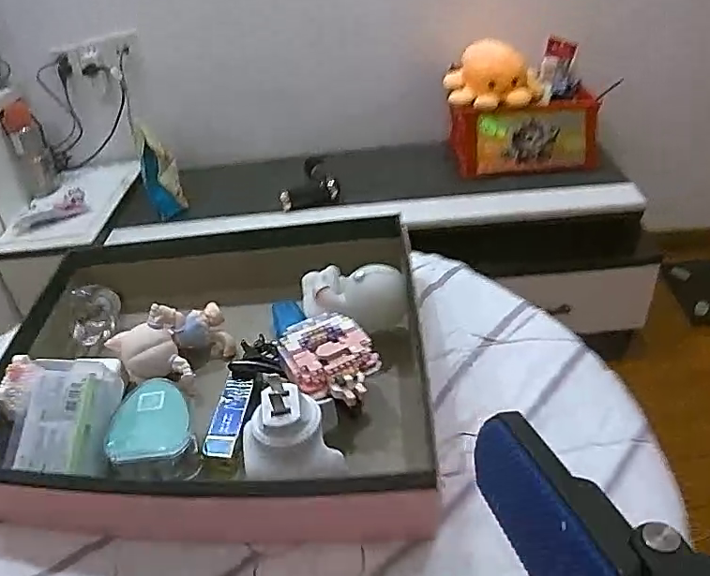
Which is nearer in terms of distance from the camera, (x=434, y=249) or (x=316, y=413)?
(x=316, y=413)

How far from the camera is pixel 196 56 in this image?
4.129ft

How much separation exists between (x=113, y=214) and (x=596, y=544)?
1.304 metres

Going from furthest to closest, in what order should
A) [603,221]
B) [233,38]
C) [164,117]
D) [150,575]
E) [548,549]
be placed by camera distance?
1. [164,117]
2. [233,38]
3. [603,221]
4. [150,575]
5. [548,549]

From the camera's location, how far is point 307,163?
131.6cm

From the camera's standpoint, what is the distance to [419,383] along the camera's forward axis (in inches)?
12.78

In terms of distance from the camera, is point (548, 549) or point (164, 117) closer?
point (548, 549)

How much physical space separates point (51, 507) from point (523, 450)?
0.277 meters

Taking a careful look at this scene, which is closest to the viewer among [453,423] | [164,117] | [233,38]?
[453,423]

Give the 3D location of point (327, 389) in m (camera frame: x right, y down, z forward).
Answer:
(-0.014, 0.057, 0.326)

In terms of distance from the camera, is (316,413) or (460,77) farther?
(460,77)

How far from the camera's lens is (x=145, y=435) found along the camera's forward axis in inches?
12.07

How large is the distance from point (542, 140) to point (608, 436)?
982mm

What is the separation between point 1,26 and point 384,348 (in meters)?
1.384

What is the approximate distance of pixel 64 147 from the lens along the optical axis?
137.4 cm

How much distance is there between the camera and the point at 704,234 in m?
1.539

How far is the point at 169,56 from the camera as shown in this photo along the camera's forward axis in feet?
4.117

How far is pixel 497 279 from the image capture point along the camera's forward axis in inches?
45.75

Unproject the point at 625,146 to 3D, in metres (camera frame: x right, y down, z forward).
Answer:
(0.740, -0.356, 1.402)

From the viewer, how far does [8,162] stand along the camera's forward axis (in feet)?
4.021

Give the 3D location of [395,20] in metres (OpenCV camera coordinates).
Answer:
(0.113, -0.603, 1.223)

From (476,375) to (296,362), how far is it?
4.78 inches

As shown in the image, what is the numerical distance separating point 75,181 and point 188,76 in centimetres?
40.7
